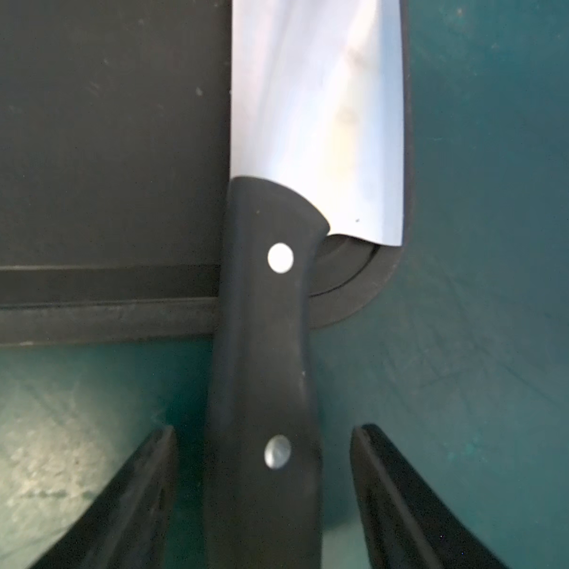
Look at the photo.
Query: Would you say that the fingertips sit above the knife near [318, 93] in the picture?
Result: No.
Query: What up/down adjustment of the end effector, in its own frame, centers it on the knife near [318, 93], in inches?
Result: Move 3.6 inches up.
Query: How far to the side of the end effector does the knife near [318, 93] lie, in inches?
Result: Estimate: 0.8 inches to the right.
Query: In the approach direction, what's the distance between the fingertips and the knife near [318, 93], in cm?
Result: Something like 5.7 centimeters.
